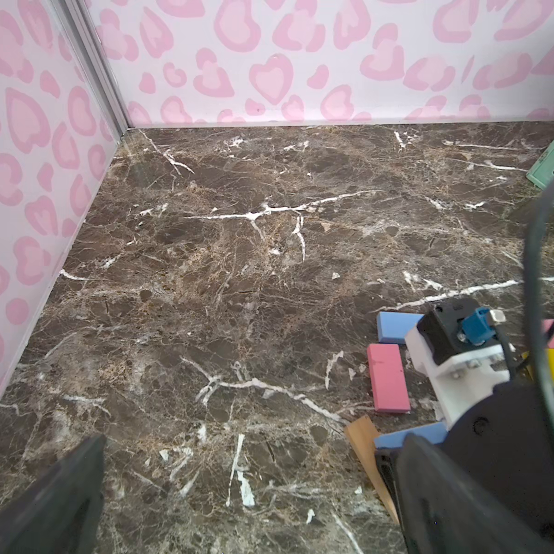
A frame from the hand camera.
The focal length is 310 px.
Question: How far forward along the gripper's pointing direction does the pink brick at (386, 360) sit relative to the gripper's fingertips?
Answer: 17.9 cm

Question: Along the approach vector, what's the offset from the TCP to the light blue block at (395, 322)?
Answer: 21.2 cm

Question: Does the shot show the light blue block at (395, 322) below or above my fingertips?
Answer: Above

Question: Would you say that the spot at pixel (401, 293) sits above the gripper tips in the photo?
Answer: Yes

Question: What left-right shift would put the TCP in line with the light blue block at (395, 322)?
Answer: 15.4 cm to the right

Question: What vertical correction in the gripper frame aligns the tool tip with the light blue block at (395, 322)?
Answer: 10.2 cm down

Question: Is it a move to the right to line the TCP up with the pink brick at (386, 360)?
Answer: Yes

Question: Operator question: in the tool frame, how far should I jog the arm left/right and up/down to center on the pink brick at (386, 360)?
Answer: 13.5 cm to the right, then 12.3 cm down

